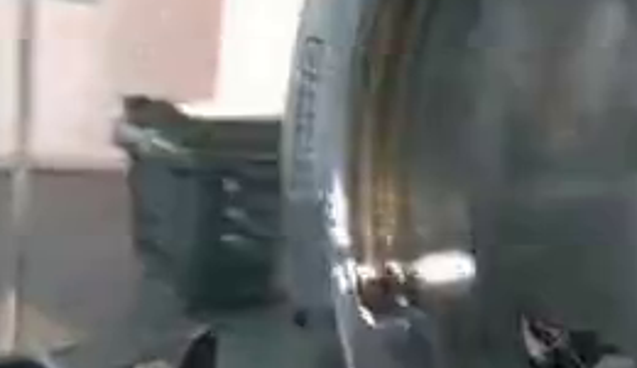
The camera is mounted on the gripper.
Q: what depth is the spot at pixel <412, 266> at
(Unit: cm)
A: 52.2
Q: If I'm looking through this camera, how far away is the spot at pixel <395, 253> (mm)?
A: 518
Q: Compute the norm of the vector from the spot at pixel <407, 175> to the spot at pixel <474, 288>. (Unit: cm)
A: 8.7
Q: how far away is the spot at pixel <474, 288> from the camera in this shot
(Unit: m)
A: 0.529
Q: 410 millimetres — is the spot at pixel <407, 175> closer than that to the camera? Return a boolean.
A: false
